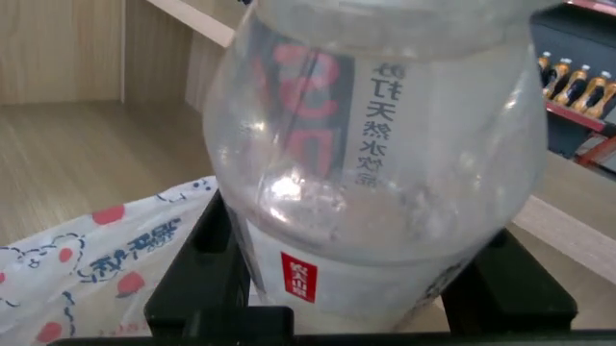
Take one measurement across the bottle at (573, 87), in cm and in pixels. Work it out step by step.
Physical span ≈ 22.7 cm
Opposite edges: (561, 104), (589, 67)
Apparent span = √((589 − 561)² + (104 − 67)²) = 46 px
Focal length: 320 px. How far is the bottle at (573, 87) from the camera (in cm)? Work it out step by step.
Depth = focal length × physical span / apparent span = 320 × 22.7 / 46 = 157.9 cm
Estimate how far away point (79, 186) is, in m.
0.457
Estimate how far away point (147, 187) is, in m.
0.503
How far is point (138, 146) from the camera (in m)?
0.589
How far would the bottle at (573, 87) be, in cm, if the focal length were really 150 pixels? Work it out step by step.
Depth = focal length × physical span / apparent span = 150 × 22.7 / 46 = 74.0 cm
